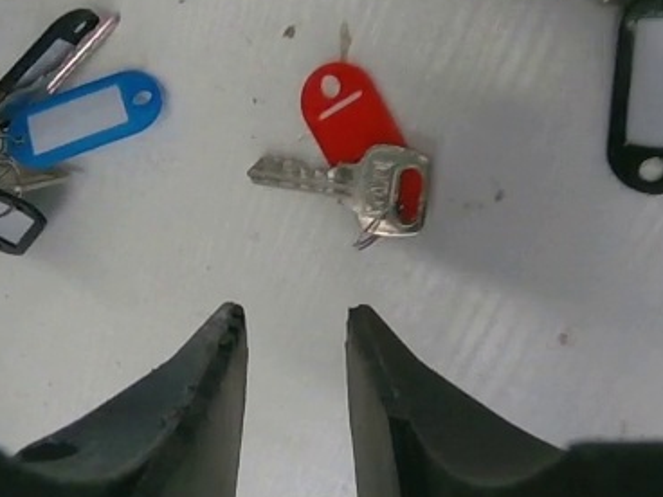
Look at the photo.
At what distance from the camera does the surface at column 550, row 379 appear? Tell me briefly.
=> 196 mm, roughly.
Identify whichever of the surface at column 541, row 94 and the surface at column 134, row 58 lies farther from the camera. Answer in a sentence.
=> The surface at column 134, row 58 is further away.
I want the one farther from the camera, the surface at column 519, row 213 or the surface at column 56, row 15. Answer in a sentence.
=> It's the surface at column 56, row 15.
What's the depth of the surface at column 107, row 62 in this frame? Tell me briefly.
=> 216 mm or so.
Estimate how far from the lens the surface at column 188, row 144 is. Tell me briefly.
=> About 214 mm.
How far would I have to move to get from the surface at column 188, row 144 to the surface at column 134, row 58 in a straight line? Answer in a sentence.
=> It comes to 31 mm.
What's the distance between the surface at column 107, row 62 and the surface at column 56, row 15? Tell me briefly.
=> About 23 mm.
Straight-line distance, the surface at column 550, row 379 to the surface at column 519, row 213? Answer in a sentence.
=> I'd say 47 mm.
